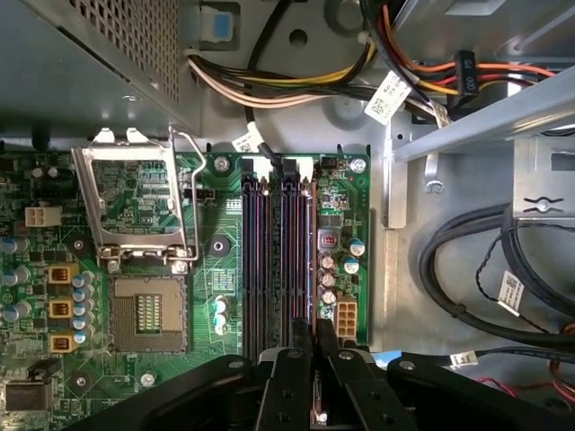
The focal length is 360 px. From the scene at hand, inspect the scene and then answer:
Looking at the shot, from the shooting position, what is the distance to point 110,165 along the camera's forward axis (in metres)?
0.184

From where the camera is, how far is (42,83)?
0.104m

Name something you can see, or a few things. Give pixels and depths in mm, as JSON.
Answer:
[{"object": "ram", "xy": [312, 256], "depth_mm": 182}, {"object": "open processor socket", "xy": [148, 310], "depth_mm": 189}]

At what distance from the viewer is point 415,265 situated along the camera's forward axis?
8.07 inches

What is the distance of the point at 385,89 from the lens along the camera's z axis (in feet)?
0.522

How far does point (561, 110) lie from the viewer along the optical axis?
0.082m

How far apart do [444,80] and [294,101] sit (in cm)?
7.4

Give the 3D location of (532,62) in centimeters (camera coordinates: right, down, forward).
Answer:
(12.1, -7.8, 17.4)

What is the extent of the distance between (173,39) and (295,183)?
0.082 m

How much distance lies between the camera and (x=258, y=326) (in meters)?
0.186

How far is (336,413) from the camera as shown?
3.94 inches

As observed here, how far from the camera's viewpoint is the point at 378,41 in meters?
0.139

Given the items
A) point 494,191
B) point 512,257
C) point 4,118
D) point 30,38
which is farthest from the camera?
point 494,191

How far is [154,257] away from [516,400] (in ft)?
0.534

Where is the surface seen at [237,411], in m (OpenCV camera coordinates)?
(-0.014, 0.054, 0.099)

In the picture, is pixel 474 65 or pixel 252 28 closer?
pixel 474 65

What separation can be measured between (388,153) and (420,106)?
2.9 cm

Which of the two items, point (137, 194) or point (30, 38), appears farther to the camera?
point (137, 194)
